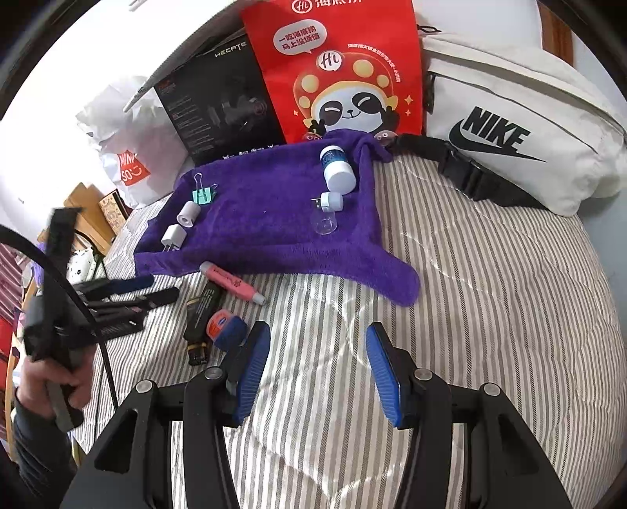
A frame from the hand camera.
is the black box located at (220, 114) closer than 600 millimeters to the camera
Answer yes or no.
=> yes
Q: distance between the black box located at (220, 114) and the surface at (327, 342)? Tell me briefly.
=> About 400 millimeters.
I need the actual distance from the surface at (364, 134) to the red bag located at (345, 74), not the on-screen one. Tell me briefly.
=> Just about 95 millimeters.
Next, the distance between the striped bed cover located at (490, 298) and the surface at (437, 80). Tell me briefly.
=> ~294 millimeters
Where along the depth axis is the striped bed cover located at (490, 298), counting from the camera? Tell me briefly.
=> Around 179 millimeters.
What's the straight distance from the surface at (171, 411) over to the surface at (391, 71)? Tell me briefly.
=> Just about 393 millimeters.
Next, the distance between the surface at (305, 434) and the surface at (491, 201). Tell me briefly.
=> It comes to 327 millimeters.
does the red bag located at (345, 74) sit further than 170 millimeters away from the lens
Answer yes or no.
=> yes
